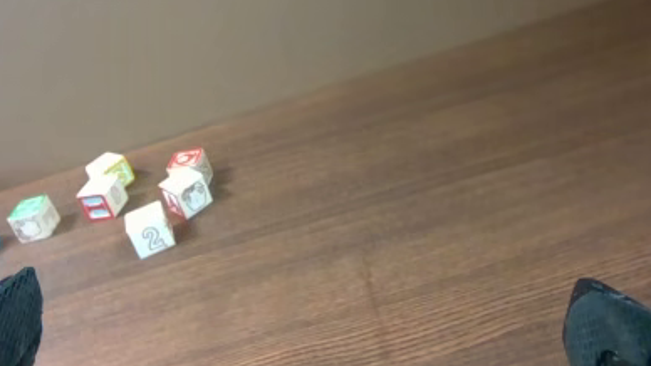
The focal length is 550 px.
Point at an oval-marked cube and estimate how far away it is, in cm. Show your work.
Pixel: (34, 215)
Edges: (24, 200), (43, 237)
Apparent size = √((43 - 24)² + (237 - 200)²) = 42 px
Real size ≈ 4.0 cm
Distance from the camera = focal length · real size / apparent size = 550 · 4.0 / 42 = 52.4 cm
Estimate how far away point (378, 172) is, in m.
0.458
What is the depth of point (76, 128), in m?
0.615
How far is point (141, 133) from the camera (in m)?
0.629
